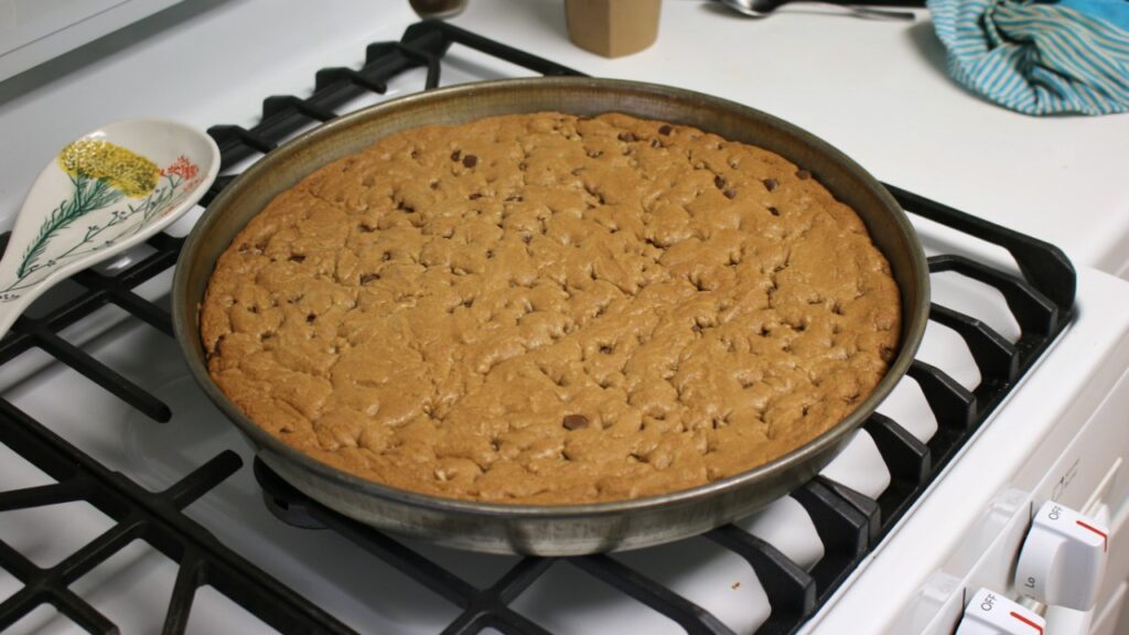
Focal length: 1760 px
need width of the stove control knob seen at (1063,558)
Roughly is fine. -> 0.04 m
Can you measure the stove control knob seen at (1063,558) to the chocolate chip cookie cake seen at (550,311)? Roughly is fine. -> 0.26 m
how far away is the chocolate chip cookie cake from the camera in this shot
Roughly is fine. -> 0.83 m
